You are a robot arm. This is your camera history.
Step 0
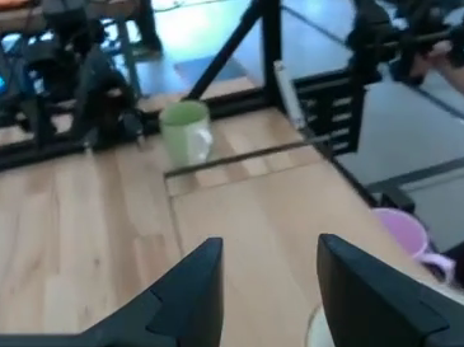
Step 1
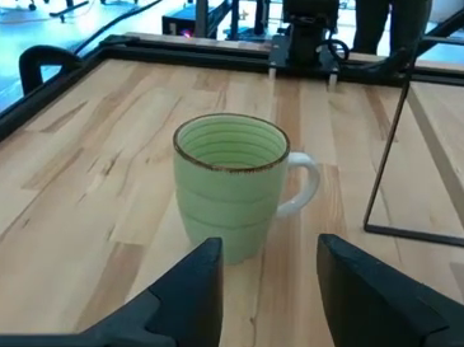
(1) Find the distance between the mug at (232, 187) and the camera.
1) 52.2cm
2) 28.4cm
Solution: 2
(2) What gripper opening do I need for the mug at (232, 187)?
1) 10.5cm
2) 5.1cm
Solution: 1
